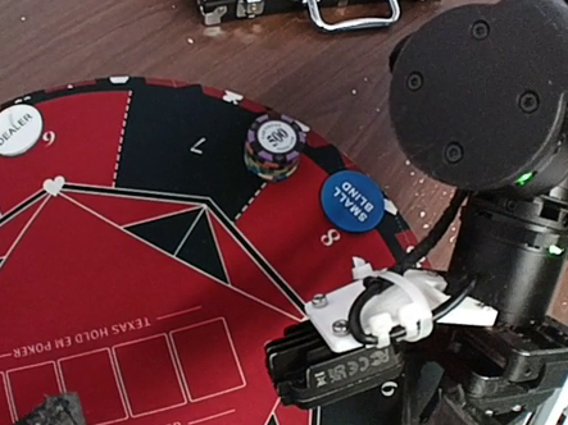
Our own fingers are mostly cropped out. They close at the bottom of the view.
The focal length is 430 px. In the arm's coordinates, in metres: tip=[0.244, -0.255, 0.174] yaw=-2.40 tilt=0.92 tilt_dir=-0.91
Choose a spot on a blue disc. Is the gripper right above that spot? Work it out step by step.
Blue disc: pixel (350, 196)
Going straight down, the gripper lands at: (230, 416)
Error right in the image: about 0.081 m
Error up in the image: about 0.149 m
Image right, in the arm's axes = (cos(yaw), sin(yaw)) = (cos(-2.40), sin(-2.40)) = (-0.737, -0.675)
Image up, in the arm's axes = (-sin(yaw), cos(yaw)) = (0.675, -0.737)
Move = error right * image right + error up * image up = 0.081 * (-0.737, -0.675) + 0.149 * (0.675, -0.737) = (0.041, -0.164) m
Goal = tip + move = (0.244, -0.255) + (0.041, -0.164) = (0.285, -0.419) m
Distance to move = sqrt(0.041^2 + (-0.164)^2) = 0.169 m
Lined up (within 0.02 m)? 0.169 >= 0.02, so no
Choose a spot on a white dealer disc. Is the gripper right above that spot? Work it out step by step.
White dealer disc: pixel (14, 132)
Going straight down, the gripper lands at: (230, 416)
Error right in the image: about -0.176 m
Error up in the image: about 0.190 m
Image right, in the arm's axes = (cos(yaw), sin(yaw)) = (cos(-2.40), sin(-2.40)) = (-0.737, -0.675)
Image up, in the arm's axes = (-sin(yaw), cos(yaw)) = (0.675, -0.737)
Move = error right * image right + error up * image up = -0.176 * (-0.737, -0.675) + 0.190 * (0.675, -0.737) = (0.258, -0.021) m
Goal = tip + move = (0.244, -0.255) + (0.258, -0.021) = (0.502, -0.276) m
Distance to move = sqrt(0.258^2 + (-0.021)^2) = 0.259 m
Lined up (within 0.02 m)? 0.259 >= 0.02, so no
